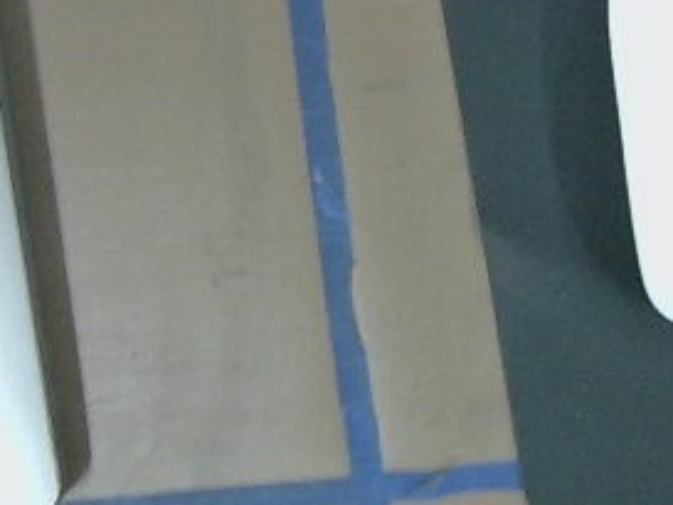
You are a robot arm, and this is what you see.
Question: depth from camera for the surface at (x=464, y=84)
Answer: It's 32.3 cm away.

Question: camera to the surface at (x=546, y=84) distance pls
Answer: Somewhere near 31.9 cm.

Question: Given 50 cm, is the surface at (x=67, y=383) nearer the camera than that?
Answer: yes

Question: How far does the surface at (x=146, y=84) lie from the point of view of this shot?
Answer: Its depth is about 33.8 cm.

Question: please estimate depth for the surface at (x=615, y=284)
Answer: Its depth is about 32.5 cm.

